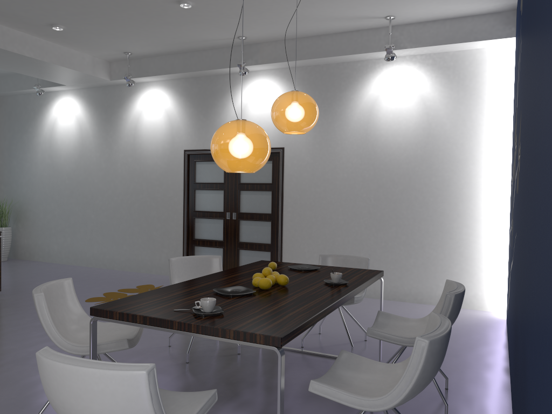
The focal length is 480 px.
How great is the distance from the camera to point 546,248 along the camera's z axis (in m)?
1.30

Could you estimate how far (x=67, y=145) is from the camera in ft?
28.7

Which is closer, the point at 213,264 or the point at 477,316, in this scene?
the point at 213,264

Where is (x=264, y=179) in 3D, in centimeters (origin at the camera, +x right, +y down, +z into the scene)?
(-17, -41, 712)

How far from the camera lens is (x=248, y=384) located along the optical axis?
351 centimetres

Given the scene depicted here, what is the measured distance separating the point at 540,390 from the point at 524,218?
1.32 metres

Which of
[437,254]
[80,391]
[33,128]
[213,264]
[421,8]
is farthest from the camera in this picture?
[33,128]

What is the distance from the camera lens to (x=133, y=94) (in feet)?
26.5

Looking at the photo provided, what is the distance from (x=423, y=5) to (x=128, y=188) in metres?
5.41

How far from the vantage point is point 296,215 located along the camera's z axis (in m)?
6.88

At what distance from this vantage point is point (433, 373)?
215 cm

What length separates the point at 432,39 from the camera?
5759 mm

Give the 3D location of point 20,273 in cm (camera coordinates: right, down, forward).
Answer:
(-421, 109, 789)

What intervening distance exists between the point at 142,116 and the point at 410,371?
6954mm

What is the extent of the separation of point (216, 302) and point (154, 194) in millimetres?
5537

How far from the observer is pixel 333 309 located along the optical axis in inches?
108

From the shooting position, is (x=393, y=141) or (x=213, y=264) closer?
(x=213, y=264)

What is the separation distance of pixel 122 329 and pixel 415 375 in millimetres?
1997

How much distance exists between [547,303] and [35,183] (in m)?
9.55

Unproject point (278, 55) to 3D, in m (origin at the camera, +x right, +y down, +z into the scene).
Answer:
(0.03, -2.10, 6.62)

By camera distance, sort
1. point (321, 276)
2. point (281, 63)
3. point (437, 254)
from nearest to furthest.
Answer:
point (321, 276) < point (437, 254) < point (281, 63)

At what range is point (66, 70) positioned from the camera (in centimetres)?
725

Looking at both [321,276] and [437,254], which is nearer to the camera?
[321,276]
